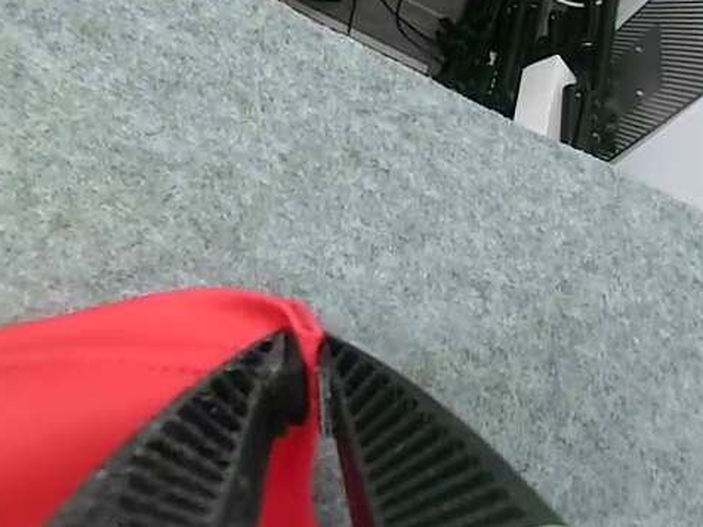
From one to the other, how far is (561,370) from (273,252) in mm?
102

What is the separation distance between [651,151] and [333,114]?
2.392 feet

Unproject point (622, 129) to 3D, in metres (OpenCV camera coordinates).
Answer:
(0.376, -0.186, 0.931)

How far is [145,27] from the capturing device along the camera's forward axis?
218 mm

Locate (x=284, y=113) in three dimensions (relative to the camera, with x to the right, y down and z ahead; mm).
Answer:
(-22, -50, 223)

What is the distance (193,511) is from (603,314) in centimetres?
17.9

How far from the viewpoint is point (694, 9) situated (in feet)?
2.856

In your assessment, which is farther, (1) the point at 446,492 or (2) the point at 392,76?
(2) the point at 392,76

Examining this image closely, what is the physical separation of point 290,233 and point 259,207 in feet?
0.040

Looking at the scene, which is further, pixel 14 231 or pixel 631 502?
pixel 631 502

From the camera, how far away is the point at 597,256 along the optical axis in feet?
0.797

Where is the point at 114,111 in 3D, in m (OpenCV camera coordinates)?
(-0.072, -0.046, 0.204)

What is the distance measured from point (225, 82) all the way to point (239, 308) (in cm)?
9.1

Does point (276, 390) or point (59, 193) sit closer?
point (276, 390)

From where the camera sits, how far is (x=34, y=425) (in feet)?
0.453

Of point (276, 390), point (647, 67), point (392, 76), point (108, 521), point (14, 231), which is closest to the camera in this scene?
point (108, 521)

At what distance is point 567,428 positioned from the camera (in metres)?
0.213

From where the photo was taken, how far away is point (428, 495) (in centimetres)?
9.4

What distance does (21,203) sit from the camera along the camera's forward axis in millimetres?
185

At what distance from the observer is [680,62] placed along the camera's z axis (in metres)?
0.854

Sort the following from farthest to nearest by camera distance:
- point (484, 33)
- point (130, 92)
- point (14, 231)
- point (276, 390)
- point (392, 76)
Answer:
point (484, 33) > point (392, 76) > point (130, 92) > point (14, 231) > point (276, 390)

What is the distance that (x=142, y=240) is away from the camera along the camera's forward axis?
19.1 centimetres

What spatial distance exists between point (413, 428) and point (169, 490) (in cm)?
3.9
